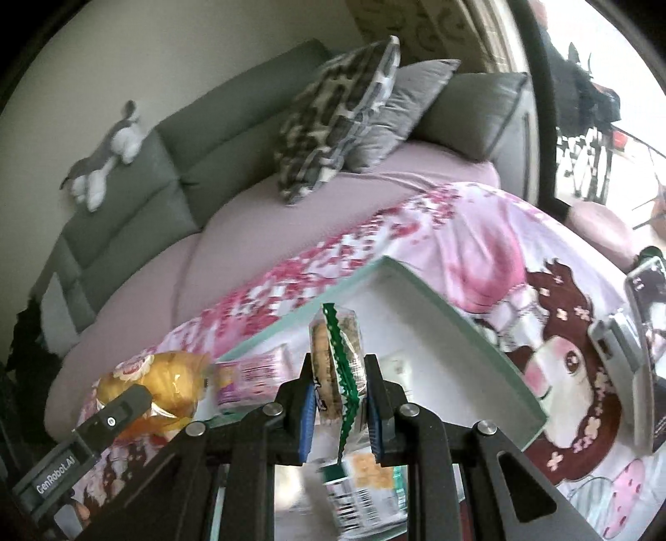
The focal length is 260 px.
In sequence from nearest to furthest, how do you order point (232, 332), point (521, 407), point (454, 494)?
point (454, 494)
point (521, 407)
point (232, 332)

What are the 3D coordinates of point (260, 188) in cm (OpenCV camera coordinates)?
(-23.5, -32.2, 70.8)

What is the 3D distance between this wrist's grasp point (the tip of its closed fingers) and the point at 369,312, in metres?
0.15

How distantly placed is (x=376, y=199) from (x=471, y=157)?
254 mm

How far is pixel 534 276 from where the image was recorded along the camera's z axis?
0.21m

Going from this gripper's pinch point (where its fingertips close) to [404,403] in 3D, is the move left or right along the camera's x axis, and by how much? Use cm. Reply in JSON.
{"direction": "right", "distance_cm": 2.2}

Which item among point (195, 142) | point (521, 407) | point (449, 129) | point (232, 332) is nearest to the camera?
point (521, 407)

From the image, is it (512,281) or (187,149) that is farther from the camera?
(187,149)

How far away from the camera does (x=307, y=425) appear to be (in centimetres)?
7.7

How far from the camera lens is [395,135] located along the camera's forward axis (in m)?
0.47

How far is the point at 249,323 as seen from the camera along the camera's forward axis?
1.087ft

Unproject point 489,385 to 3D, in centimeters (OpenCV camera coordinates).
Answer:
(12.1, 7.3, 16.8)

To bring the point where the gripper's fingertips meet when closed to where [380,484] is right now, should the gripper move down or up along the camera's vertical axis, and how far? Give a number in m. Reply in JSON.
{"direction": "down", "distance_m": 0.090}

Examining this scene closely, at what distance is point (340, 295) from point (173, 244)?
0.86 m

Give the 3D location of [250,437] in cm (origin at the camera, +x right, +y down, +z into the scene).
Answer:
(-2.5, 4.2, 6.3)

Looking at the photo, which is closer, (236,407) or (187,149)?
(236,407)

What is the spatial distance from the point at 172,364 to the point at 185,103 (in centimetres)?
118.3

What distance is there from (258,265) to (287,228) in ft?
0.30

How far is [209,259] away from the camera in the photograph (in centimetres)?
53.0

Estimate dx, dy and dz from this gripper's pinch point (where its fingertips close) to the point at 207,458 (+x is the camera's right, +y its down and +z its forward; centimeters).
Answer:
(-4.1, 1.4, -7.1)

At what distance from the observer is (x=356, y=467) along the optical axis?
0.15 m

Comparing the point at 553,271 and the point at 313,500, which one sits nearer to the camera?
the point at 313,500

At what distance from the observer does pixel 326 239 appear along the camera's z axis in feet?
1.31

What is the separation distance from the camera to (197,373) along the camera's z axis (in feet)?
0.50

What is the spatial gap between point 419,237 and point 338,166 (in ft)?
0.94

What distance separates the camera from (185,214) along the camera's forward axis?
0.84 metres

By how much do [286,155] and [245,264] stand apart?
0.27m
